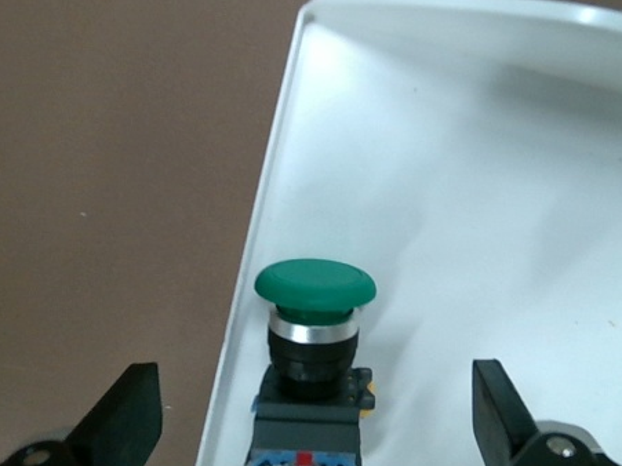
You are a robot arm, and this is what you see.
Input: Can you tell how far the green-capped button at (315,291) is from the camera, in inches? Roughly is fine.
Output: That's 6 inches.
